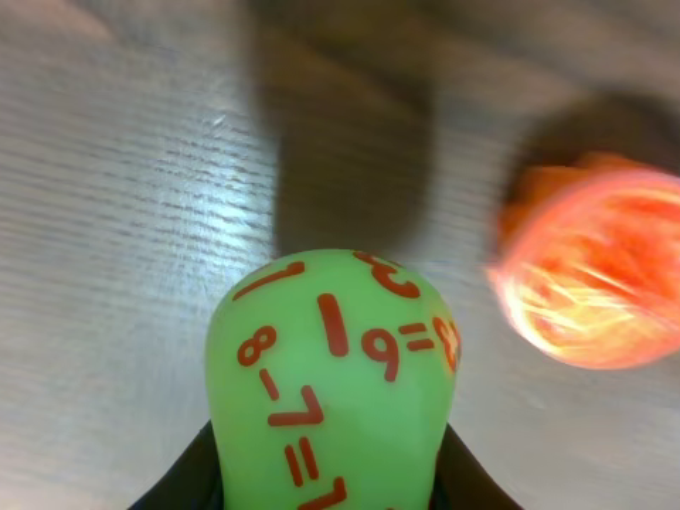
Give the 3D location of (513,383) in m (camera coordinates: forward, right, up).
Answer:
(0.161, 0.060, -0.044)

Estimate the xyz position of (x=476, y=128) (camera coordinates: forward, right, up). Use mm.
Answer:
(120, 35, 33)

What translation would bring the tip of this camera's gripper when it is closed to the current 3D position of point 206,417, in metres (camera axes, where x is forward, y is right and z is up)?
(0.071, -0.044, -0.026)

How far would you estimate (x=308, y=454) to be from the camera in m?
0.062

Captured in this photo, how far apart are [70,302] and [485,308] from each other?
0.131 m

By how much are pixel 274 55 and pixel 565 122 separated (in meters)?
0.076

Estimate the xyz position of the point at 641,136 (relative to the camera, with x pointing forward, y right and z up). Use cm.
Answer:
(12.2, 7.8, 3.1)

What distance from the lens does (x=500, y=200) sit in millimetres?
129

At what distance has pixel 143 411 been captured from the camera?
16.5 centimetres

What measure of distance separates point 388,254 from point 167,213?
65 mm

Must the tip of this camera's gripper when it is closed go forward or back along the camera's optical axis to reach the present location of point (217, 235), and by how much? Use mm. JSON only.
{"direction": "forward", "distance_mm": 37}

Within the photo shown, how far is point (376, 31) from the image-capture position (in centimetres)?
10.8

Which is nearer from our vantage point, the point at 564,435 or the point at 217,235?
the point at 217,235

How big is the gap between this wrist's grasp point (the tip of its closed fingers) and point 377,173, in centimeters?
6.5

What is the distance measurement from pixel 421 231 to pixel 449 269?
16mm

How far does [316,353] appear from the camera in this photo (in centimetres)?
6.6

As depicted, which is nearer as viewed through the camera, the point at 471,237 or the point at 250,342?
the point at 250,342

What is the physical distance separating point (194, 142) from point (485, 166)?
7.7 cm

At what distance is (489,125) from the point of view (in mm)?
119

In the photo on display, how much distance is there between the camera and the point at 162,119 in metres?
0.116

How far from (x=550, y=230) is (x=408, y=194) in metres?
0.037

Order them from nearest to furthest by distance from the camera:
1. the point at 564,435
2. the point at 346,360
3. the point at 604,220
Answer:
the point at 346,360, the point at 604,220, the point at 564,435

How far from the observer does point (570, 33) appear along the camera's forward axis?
110 mm

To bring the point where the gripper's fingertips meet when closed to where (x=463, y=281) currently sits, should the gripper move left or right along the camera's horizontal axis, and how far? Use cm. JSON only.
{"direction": "right", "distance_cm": 4.3}

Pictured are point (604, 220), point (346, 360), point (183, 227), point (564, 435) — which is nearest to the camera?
point (346, 360)

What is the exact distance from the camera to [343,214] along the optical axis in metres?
0.130
